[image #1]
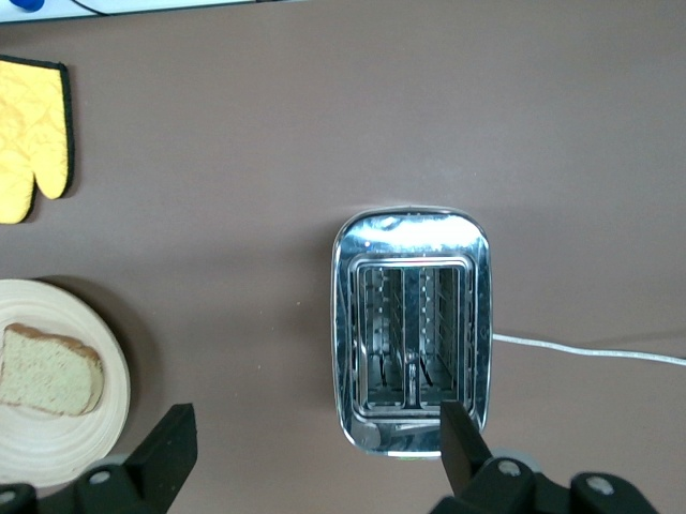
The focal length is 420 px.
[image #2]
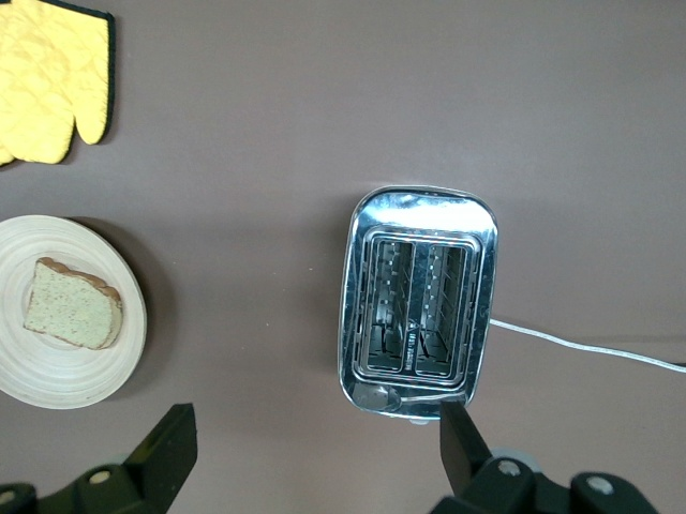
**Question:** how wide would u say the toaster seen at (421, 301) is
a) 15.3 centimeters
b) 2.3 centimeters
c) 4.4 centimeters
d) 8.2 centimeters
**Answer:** a)

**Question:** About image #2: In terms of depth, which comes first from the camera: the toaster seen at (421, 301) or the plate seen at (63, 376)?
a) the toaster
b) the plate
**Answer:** a)

